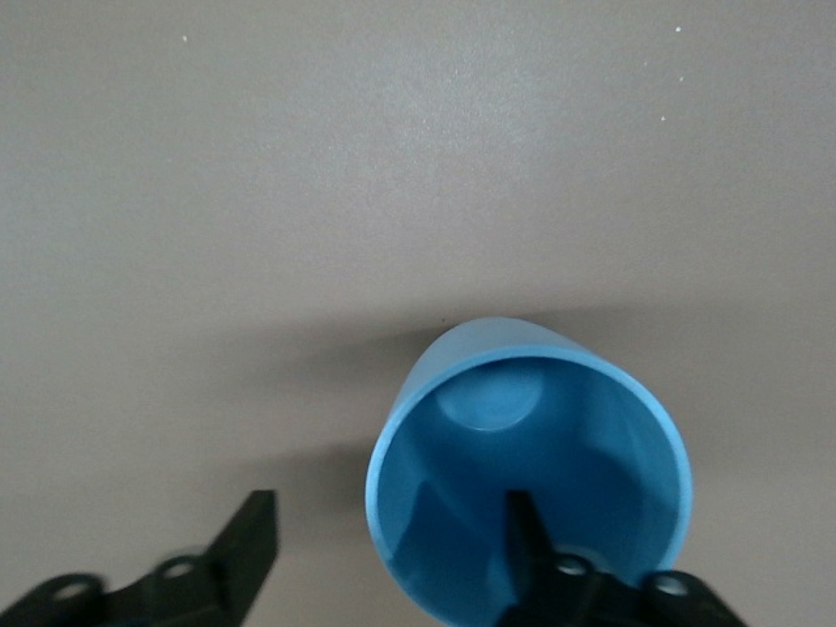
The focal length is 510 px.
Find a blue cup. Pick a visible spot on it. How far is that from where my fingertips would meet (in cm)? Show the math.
Where the fingertips would meet: pixel (390, 510), depth ~ 16.4 cm
Blue cup: pixel (506, 405), depth ~ 21.5 cm
Forward = object depth - fingertip depth = 21.5 - 16.4 = 5.1 cm
Right of the fingertips ~ 4.6 cm
Down from the fingertips ~ -2.6 cm
Total distance = sqrt(forward**2 + right**2 + down**2) = sqrt(5.1**2 + 4.6**2 + (-2.6)**2) = 7.3 cm
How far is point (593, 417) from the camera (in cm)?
17.7
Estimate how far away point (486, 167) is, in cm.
20.1
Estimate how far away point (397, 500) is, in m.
0.15
